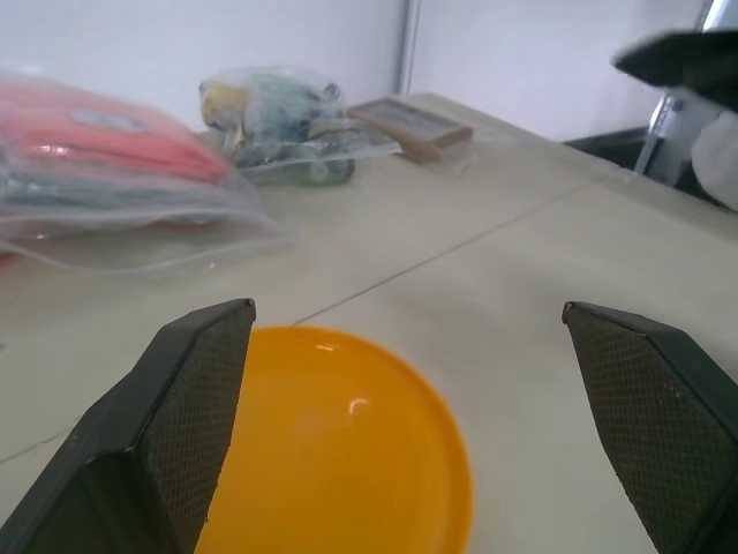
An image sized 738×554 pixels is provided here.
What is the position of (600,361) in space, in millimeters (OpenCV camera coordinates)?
(43, 15, 86)

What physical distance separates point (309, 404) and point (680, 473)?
234mm

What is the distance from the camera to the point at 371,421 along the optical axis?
0.889 ft

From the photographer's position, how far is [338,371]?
296 millimetres

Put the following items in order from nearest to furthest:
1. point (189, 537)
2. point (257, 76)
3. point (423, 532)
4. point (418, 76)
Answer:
point (189, 537) < point (423, 532) < point (257, 76) < point (418, 76)

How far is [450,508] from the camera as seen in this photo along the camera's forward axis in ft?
0.74

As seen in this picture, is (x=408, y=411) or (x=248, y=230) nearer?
(x=408, y=411)

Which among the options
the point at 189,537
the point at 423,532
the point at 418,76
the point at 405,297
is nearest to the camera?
the point at 189,537

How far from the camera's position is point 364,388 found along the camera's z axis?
287mm

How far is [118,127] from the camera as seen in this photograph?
39.0cm

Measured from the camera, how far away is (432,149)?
57.7 cm

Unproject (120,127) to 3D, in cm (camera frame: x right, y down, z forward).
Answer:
(-21.8, -13.3, 39.2)

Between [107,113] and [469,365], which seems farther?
[107,113]

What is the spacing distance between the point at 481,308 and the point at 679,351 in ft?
1.00

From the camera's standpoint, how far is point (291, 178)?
1.630 ft

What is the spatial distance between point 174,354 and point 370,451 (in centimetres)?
20.7

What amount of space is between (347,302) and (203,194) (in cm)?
15.0

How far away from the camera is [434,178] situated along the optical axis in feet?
1.84

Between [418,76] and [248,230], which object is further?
[418,76]

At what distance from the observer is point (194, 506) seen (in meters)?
0.07

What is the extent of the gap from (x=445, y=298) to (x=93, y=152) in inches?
12.04

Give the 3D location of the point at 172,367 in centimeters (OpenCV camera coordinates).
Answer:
(-2.9, 1.3, 6.7)

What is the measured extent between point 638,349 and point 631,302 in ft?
1.22
